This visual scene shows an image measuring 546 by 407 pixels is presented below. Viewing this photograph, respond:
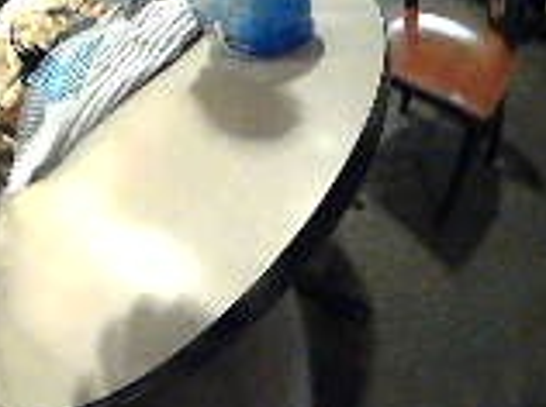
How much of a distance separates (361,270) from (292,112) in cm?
74.6

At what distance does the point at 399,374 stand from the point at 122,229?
2.598 ft

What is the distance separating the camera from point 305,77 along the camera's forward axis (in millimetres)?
156

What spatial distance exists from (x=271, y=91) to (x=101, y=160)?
0.154 m

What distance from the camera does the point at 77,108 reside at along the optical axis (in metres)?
0.230

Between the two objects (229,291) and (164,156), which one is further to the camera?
(164,156)

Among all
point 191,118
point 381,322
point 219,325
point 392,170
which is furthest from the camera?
point 392,170

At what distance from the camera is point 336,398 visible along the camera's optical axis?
62.0cm

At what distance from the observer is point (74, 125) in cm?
22.8

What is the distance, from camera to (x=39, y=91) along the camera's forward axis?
0.288m

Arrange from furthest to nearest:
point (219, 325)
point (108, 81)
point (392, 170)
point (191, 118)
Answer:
1. point (392, 170)
2. point (108, 81)
3. point (191, 118)
4. point (219, 325)

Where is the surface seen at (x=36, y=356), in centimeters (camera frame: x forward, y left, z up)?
(10.4, 14.6, -10.0)

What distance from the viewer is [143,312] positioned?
0.103 m

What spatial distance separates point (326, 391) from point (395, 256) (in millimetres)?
444

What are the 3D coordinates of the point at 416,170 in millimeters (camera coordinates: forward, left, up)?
(900, -515, 120)

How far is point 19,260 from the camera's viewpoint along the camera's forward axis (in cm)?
16.7

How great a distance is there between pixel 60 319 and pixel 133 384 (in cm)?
7.6

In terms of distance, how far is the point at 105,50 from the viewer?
258mm

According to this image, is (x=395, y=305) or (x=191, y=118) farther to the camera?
(x=395, y=305)

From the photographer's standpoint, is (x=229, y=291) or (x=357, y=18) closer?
(x=229, y=291)

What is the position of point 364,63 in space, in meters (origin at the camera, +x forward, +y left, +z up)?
(0.147, -0.058, 0.083)

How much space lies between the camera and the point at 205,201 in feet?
0.419

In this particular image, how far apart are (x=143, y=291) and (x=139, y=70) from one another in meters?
0.236
